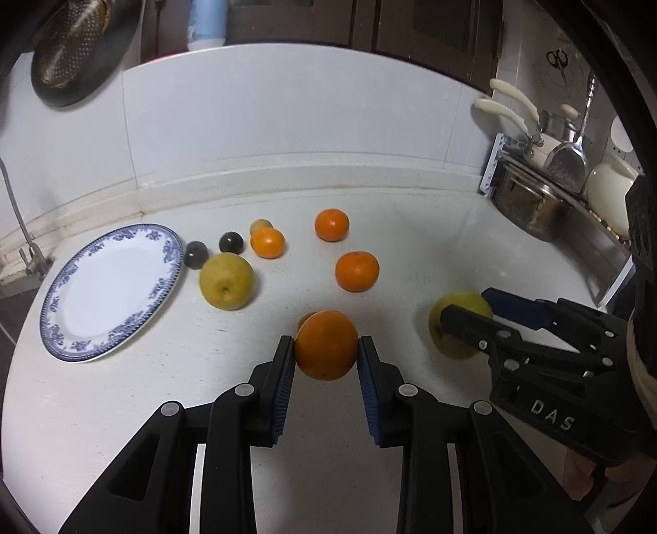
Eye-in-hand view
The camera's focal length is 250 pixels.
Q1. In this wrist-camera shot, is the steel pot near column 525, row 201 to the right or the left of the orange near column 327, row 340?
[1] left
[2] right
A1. 2

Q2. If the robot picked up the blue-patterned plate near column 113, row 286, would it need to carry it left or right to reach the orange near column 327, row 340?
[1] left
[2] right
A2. 2

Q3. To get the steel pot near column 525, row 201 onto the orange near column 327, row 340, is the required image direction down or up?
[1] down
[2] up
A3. 1

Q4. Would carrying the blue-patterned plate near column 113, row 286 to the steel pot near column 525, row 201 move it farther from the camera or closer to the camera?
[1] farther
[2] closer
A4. 1

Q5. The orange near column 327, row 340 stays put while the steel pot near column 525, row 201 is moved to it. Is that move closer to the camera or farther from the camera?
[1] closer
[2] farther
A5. 1

